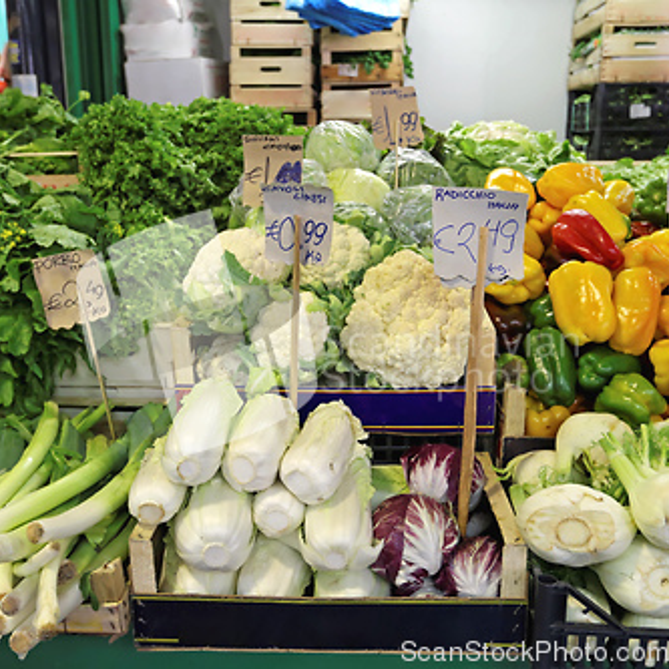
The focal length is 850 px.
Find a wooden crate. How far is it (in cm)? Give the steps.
Location: (328, 611)
Opposite edges: (135, 619), (525, 599)
Span in the image = √((525 − 135)² + (619 − 599)²) = 391 px
Real span ≈ 47.2 cm
Depth = focal length × real span ÷ span in the image = 850 × 47.2 ÷ 391 = 102.6 cm
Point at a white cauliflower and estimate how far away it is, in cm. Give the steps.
Location: (408, 324)
Opposite edges: (378, 266), (438, 386)
Span in the image = √((438 − 378)² + (386 − 266)²) = 134 px
Real span ≈ 19.2 cm
Depth = focal length × real span ÷ span in the image = 850 × 19.2 ÷ 134 = 121.8 cm
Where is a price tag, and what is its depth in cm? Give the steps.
Location: (465, 234)
Opposite edges: (469, 286), (487, 189)
Span in the image = √((487 − 469)² + (286 − 189)²) = 99 px
Real span ≈ 12.2 cm
Depth = focal length × real span ÷ span in the image = 850 × 12.2 ÷ 99 = 104.7 cm
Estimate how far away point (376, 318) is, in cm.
121.4
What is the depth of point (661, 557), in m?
0.98
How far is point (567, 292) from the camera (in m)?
1.29
